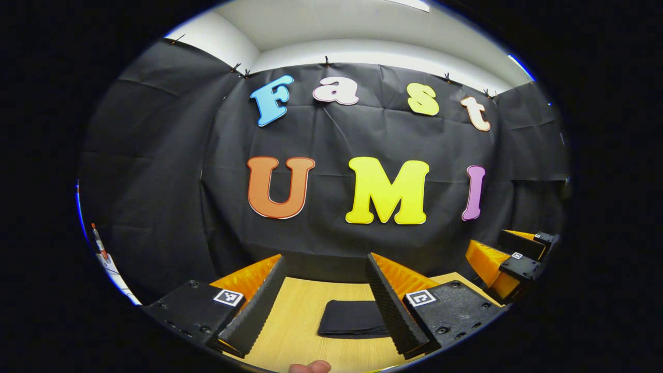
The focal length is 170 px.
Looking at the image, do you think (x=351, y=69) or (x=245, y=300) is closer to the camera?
(x=245, y=300)

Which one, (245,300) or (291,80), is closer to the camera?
(245,300)

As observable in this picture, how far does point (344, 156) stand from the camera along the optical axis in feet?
2.229

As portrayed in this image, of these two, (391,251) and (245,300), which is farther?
(391,251)

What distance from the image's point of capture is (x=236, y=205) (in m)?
0.689

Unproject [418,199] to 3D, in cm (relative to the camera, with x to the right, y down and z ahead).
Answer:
(37.4, 4.8, 63.5)

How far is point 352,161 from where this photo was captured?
26.26 inches

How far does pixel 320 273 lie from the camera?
654 millimetres

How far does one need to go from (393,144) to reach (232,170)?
0.759 meters

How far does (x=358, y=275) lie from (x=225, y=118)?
1.142 metres

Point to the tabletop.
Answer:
(295, 321)

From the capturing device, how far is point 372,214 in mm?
650

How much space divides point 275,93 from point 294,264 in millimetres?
981

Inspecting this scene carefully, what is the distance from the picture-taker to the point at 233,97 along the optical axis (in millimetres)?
721

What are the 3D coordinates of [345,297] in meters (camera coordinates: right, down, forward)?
(0.059, 0.487, 0.532)

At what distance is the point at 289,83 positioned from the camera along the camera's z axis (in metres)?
0.720

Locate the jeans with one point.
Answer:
(353, 317)

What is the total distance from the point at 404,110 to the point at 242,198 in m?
0.923

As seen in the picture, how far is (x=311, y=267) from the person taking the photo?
65.7 centimetres
